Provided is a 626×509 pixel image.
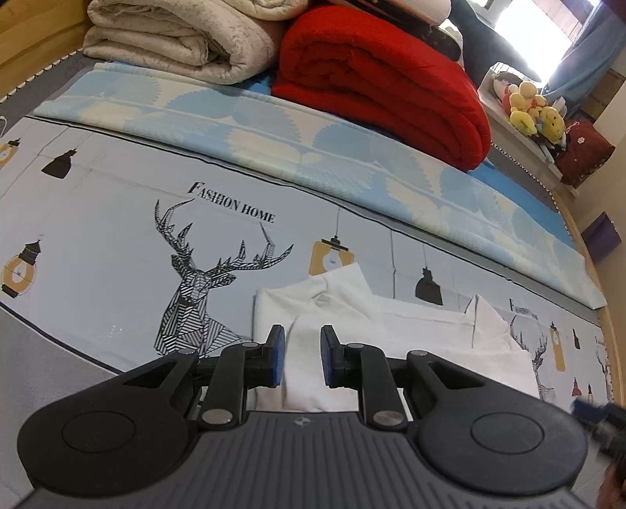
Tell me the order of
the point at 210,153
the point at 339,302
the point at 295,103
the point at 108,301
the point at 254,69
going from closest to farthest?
the point at 108,301
the point at 339,302
the point at 210,153
the point at 254,69
the point at 295,103

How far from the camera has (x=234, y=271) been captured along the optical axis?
0.330 metres

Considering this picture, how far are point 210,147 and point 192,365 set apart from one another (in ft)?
1.318

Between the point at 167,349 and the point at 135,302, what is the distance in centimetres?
6.2

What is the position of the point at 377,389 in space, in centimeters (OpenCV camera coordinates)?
(2.0, 3.5, 7.3)

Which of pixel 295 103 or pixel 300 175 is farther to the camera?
pixel 295 103

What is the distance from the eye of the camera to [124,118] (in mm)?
388

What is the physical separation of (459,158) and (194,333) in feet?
2.294

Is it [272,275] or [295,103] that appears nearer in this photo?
[272,275]

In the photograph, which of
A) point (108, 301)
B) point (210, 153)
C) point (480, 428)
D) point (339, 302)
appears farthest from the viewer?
point (210, 153)

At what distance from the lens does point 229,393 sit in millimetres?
70

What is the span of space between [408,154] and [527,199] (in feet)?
2.078

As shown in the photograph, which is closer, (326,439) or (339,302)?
(326,439)

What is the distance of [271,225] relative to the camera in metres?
0.382

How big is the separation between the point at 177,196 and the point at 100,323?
7.60 inches

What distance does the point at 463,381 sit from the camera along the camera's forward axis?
2.97 inches

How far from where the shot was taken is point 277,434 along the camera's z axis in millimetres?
56

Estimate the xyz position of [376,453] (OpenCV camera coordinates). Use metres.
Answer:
(0.014, 0.039, 0.049)

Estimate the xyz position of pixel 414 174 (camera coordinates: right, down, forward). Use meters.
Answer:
(0.233, -0.189, 0.573)

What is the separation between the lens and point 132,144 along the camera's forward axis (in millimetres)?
377

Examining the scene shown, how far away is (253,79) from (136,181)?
0.410m

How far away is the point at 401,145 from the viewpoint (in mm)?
614

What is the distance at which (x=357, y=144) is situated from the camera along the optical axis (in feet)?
1.838
